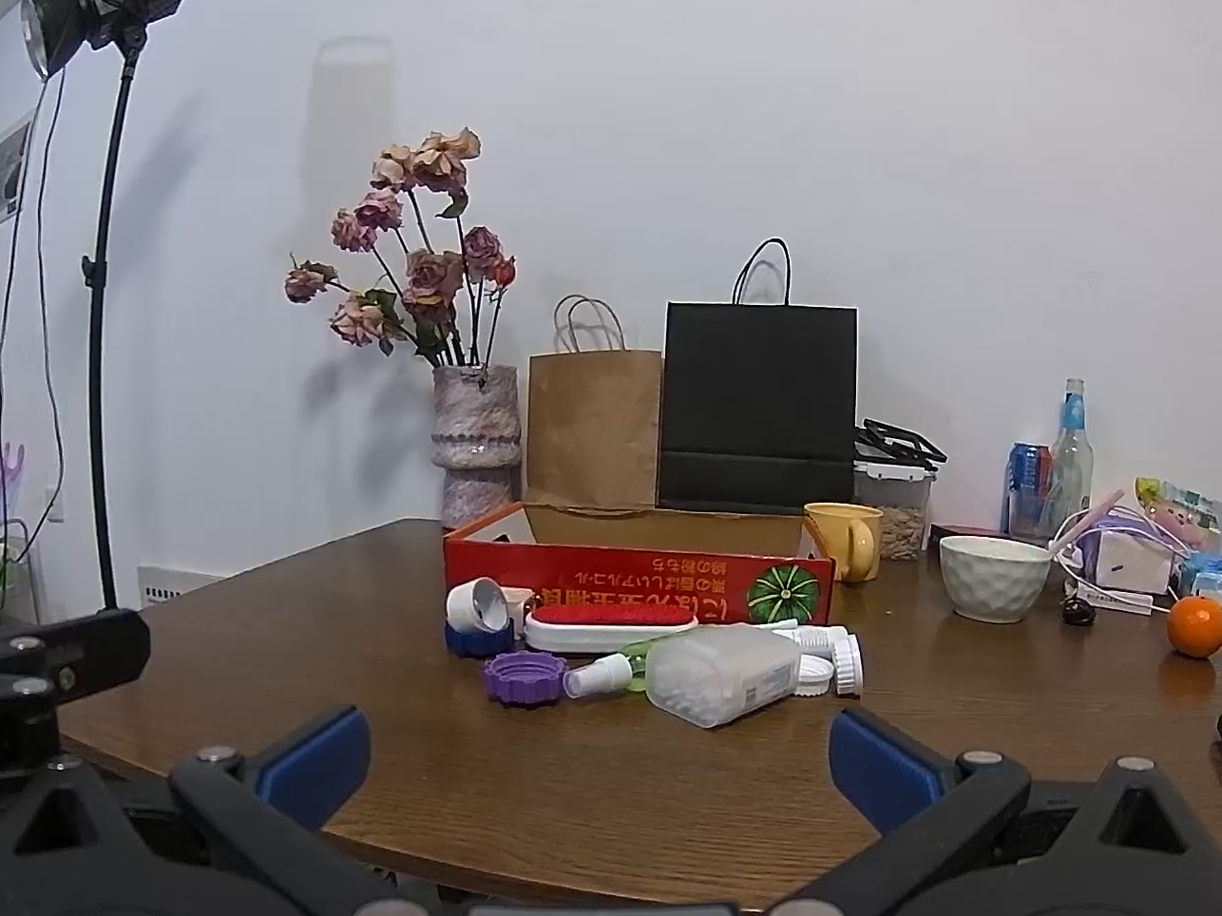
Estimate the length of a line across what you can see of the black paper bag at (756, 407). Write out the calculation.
Actual span ≈ 25.1 cm
Endpoints: (661, 405), (854, 411)
Span in pixels = √((854 - 661)² + (411 - 405)²) = 193 px
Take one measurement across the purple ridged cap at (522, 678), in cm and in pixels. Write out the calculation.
Actual span ≈ 4.9 cm
Endpoints: (485, 678), (563, 678)
Span in pixels = 563 - 485 = 78 px
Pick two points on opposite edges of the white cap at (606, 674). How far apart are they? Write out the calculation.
Actual span ≈ 4.5 cm
Endpoints: (564, 683), (632, 669)
Span in pixels = √((632 - 564)² + (683 - 669)²) = 69 px
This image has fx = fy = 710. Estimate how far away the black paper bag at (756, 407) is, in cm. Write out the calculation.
Depth = focal length × actual span / span in pixels = 710 × 25.1 / 193 = 92.3 cm
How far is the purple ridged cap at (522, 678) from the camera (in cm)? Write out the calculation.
Depth = focal length × actual span / span in pixels = 710 × 4.9 / 78 = 44.6 cm
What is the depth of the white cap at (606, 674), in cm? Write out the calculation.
Depth = focal length × actual span / span in pixels = 710 × 4.5 / 69 = 46.3 cm
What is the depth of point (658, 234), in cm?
97.1
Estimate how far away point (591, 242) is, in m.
0.998
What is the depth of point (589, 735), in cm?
40.3
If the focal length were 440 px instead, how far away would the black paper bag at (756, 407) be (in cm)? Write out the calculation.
Depth = focal length × actual span / span in pixels = 440 × 25.1 / 193 = 57.2 cm
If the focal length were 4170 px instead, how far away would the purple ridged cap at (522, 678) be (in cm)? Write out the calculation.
Depth = focal length × actual span / span in pixels = 4170 × 4.9 / 78 = 262.0 cm
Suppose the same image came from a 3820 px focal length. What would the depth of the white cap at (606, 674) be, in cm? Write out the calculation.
Depth = focal length × actual span / span in pixels = 3820 × 4.5 / 69 = 249.1 cm
